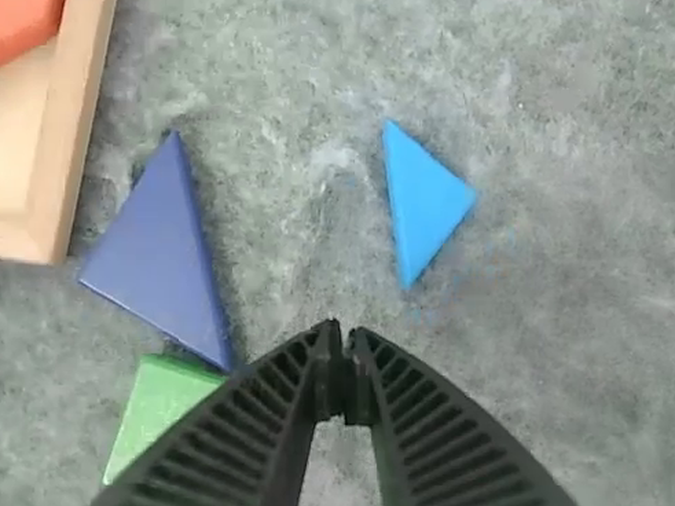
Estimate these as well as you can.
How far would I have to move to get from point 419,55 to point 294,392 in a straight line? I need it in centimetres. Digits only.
11.6
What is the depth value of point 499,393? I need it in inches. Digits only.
7.1
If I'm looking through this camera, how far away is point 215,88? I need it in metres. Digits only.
0.182
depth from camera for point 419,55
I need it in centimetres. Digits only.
18.4
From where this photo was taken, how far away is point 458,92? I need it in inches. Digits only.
7.2
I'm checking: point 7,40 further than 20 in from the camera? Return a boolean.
False
